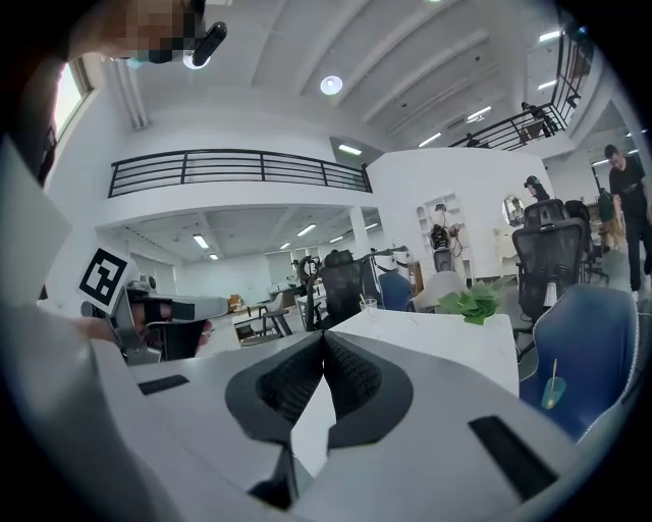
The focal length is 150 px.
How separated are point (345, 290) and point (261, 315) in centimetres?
132.9

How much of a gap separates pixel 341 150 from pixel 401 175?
10.048 feet

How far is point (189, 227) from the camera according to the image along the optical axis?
2826 mm

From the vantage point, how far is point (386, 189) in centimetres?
356.3

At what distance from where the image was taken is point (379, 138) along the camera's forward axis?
15.556 feet

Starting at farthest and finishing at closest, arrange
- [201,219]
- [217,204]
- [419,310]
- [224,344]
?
1. [224,344]
2. [201,219]
3. [217,204]
4. [419,310]

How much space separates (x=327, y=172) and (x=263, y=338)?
3.763 m

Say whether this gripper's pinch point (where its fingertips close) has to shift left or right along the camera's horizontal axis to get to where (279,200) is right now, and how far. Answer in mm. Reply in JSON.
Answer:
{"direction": "left", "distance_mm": 835}

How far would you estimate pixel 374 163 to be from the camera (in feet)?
12.254

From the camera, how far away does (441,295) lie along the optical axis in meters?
1.042

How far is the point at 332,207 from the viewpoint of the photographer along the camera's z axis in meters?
3.352

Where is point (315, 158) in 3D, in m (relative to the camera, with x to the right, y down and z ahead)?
(-0.286, -2.461, 3.432)

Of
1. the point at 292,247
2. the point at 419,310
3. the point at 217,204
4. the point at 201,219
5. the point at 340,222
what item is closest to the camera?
the point at 419,310

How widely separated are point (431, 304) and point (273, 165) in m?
3.424

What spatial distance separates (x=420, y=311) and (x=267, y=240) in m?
5.114

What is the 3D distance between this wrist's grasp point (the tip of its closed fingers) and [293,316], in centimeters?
405.0

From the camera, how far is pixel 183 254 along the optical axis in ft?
14.131

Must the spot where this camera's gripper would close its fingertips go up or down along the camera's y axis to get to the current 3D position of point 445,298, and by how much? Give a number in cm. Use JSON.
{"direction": "down", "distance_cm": 6.8}

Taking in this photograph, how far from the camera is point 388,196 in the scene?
11.620ft

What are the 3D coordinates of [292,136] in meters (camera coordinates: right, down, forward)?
(-0.833, -2.989, 3.164)

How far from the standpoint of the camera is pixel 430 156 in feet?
8.320

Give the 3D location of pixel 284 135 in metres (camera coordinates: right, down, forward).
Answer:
(-1.007, -2.937, 3.050)

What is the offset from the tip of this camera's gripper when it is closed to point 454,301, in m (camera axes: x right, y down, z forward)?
(0.374, 0.072, 0.252)

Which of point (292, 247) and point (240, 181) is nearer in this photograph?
point (240, 181)

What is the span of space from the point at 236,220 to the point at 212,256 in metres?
2.930

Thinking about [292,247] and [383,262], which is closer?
[383,262]

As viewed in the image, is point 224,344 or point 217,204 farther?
point 224,344
